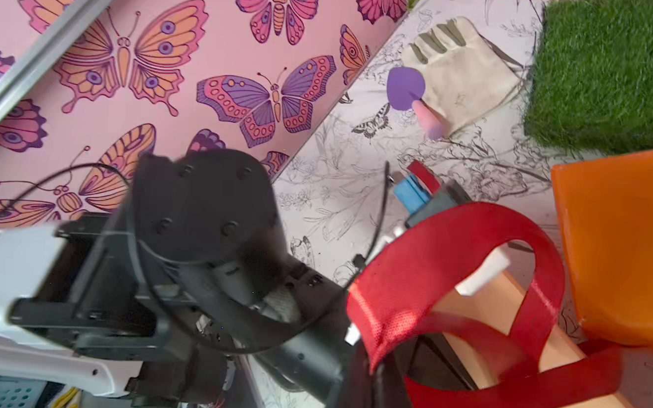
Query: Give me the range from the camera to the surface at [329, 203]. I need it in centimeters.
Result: Around 58.3 centimeters.
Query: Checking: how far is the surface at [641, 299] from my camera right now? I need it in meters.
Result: The depth is 0.214 meters.
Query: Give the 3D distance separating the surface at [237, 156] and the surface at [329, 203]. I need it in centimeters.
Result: I get 41.5 centimeters.
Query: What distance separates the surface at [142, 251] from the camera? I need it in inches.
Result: It's 6.6 inches away.
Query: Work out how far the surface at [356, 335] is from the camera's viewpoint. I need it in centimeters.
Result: The depth is 18.6 centimeters.
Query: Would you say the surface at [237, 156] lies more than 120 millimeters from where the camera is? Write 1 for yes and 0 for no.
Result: 1
